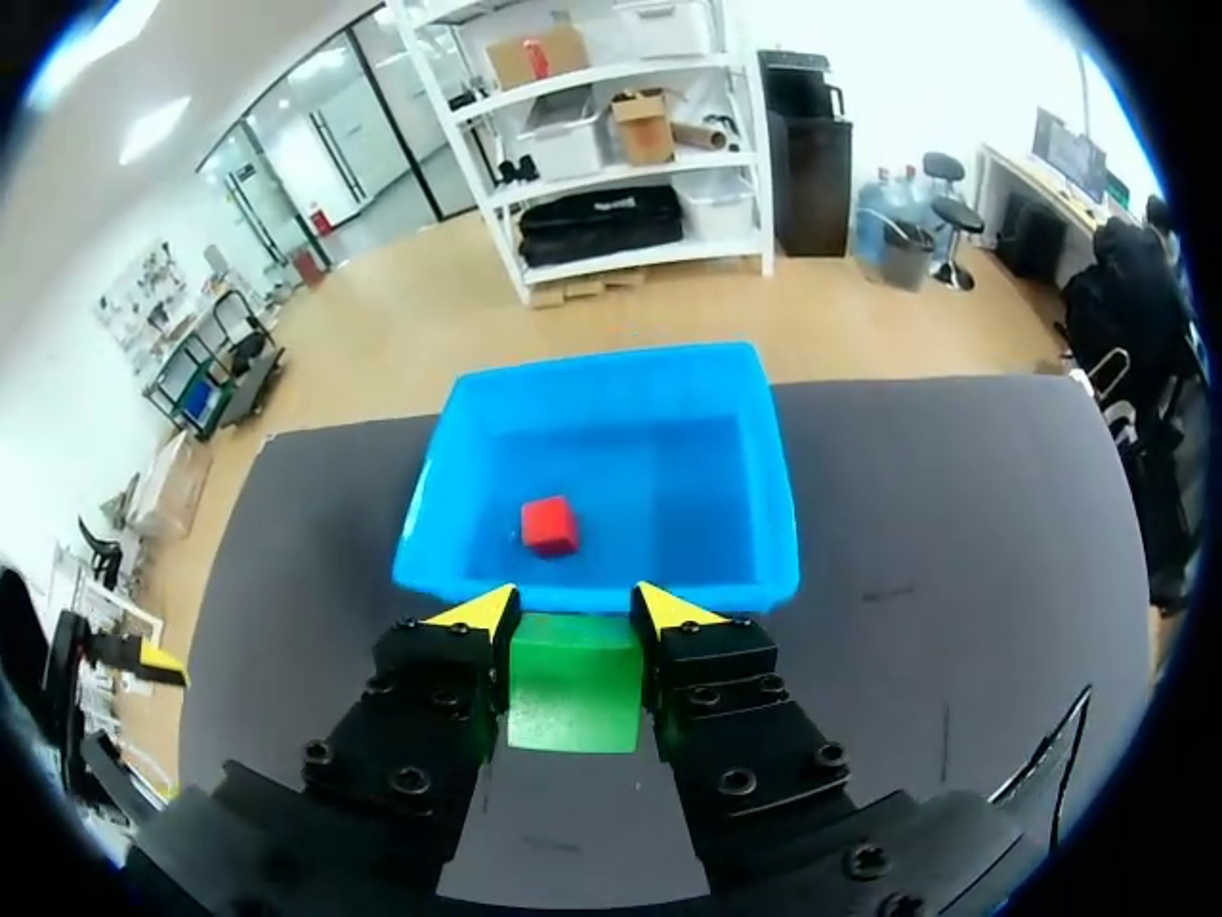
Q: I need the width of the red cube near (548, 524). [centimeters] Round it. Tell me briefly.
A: Around 4 centimeters across.
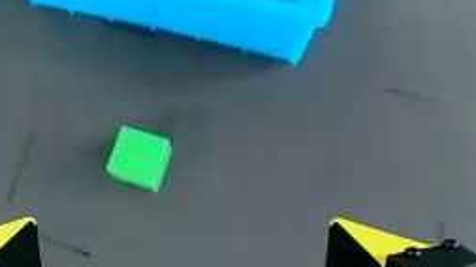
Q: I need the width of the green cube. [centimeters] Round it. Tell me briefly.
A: Around 3 centimeters across.
